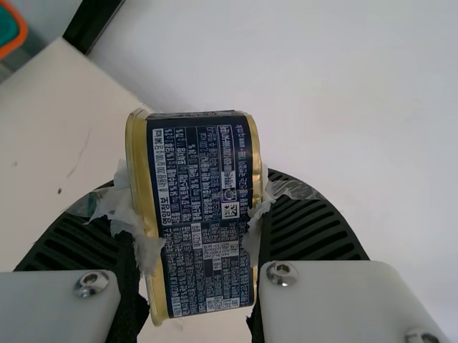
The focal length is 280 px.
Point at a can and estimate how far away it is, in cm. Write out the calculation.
Pixel: (195, 164)
Edge pixels: (143, 218), (260, 200)
Size in the image = sqrt((260 - 143)**2 + (218 - 200)**2) = 118 px
Actual size ~ 4.4 cm
Depth = focal length * actual size / size in the image = 280 * 4.4 / 118 = 10.4 cm
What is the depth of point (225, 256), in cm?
11.0
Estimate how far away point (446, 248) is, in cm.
72.9
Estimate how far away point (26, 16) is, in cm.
46.9
